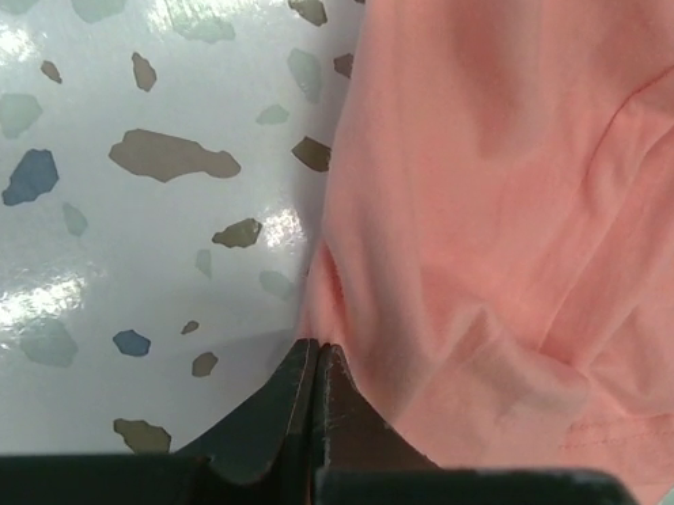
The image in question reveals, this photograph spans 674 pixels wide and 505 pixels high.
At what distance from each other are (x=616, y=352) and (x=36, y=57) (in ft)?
0.626

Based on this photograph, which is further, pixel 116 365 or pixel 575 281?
pixel 575 281

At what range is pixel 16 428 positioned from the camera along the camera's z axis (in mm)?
142

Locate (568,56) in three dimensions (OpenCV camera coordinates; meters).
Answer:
(0.068, -0.057, 0.153)

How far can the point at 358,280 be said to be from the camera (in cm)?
14.2

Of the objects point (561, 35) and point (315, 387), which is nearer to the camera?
point (315, 387)

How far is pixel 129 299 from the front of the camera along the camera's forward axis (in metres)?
0.141

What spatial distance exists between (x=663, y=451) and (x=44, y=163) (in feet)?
0.747

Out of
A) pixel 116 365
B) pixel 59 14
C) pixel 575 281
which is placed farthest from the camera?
pixel 575 281

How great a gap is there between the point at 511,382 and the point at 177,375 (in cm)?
10.0

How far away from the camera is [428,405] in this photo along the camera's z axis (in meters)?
0.161

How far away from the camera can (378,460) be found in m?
0.071

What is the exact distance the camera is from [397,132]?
13.4 cm

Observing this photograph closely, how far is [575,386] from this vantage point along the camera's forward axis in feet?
0.549

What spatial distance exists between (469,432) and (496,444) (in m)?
0.012

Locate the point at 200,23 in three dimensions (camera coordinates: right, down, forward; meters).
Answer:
(-0.033, -0.055, 0.129)

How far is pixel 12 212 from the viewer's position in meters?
0.128

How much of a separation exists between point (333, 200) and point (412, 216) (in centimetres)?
2.1

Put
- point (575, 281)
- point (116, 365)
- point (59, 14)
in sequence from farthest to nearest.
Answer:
point (575, 281) > point (116, 365) > point (59, 14)

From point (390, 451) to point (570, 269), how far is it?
0.120m

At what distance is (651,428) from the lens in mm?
193

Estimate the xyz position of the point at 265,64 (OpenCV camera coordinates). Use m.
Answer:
(-0.018, -0.048, 0.136)
